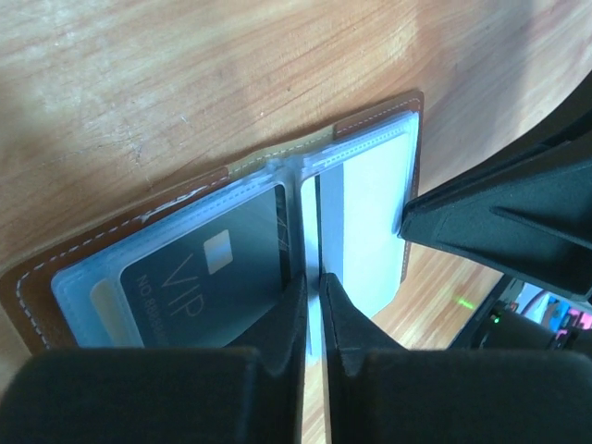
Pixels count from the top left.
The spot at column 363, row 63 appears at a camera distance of 137 mm.
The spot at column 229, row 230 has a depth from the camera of 116 mm.
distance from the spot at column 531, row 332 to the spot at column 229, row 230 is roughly 363 mm
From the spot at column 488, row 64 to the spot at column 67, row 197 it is 202 mm.
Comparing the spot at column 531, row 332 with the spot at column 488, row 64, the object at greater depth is the spot at column 531, row 332.
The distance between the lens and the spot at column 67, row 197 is 90 mm.
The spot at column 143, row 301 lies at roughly 103 mm from the camera.
